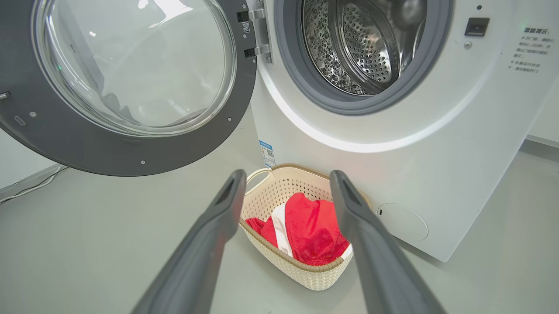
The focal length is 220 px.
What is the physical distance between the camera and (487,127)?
0.25m

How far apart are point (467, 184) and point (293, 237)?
0.963 ft

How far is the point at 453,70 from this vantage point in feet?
0.87

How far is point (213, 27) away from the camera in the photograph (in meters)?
0.38

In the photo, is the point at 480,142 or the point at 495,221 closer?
the point at 480,142

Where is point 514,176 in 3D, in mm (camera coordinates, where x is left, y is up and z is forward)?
(-687, -66, 585)

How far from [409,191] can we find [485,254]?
0.854ft

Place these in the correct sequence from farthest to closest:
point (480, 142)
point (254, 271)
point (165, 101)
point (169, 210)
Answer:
point (169, 210), point (254, 271), point (165, 101), point (480, 142)

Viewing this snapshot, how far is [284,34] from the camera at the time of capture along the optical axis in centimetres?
43.7

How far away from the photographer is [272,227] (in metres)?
0.45

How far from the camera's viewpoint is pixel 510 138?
0.793ft

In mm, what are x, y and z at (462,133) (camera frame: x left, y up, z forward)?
(-247, 28, 277)

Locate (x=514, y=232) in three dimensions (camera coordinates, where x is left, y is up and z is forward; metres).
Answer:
(-0.548, -0.180, 0.460)

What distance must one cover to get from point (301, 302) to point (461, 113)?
16.40 inches

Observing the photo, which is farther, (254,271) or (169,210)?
(169,210)

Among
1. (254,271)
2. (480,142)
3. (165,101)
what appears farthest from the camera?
(254,271)

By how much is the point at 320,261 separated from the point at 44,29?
1.824ft

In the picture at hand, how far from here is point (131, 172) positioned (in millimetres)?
392

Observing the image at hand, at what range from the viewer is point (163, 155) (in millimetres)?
420

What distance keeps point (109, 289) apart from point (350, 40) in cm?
92.6

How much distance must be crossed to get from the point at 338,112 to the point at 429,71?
171mm

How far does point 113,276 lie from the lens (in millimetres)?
505

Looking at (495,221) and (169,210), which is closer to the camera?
(495,221)
